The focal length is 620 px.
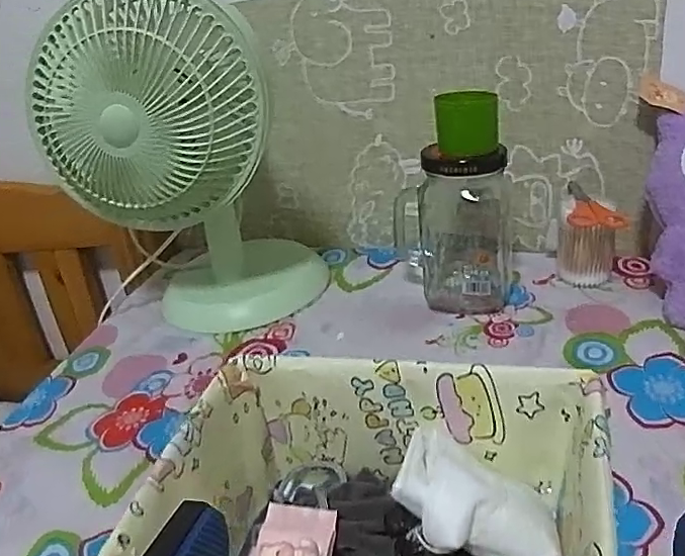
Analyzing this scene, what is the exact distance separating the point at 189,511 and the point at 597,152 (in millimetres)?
573

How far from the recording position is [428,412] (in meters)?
0.31

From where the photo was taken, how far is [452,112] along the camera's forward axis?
477 mm

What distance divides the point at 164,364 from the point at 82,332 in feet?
1.26

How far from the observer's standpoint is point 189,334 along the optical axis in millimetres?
576

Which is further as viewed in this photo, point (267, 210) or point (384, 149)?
point (267, 210)

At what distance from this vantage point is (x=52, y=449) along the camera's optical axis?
44.2cm

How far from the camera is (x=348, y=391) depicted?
0.32 meters

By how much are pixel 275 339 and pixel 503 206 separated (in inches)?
8.90

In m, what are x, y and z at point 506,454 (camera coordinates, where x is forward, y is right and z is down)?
(0.307, 0.084, 0.092)

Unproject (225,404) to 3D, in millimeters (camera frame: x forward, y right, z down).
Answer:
(318, -62, 65)

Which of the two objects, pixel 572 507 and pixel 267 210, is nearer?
pixel 572 507

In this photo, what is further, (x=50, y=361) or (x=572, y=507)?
(x=50, y=361)

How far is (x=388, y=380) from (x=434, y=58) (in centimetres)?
39.1

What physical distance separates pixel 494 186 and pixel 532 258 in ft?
0.51

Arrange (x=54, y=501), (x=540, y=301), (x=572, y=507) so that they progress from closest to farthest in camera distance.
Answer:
(x=572, y=507)
(x=54, y=501)
(x=540, y=301)

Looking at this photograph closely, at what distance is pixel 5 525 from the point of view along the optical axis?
1.213ft

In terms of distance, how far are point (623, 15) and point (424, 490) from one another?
487mm

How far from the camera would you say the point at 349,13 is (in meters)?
0.59

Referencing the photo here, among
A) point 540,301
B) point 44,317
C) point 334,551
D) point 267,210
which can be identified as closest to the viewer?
point 334,551

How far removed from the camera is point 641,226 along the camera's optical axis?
59.4cm

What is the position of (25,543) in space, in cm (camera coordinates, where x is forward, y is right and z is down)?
(35.4, -22.1, 16.8)

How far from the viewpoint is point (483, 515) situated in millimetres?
243
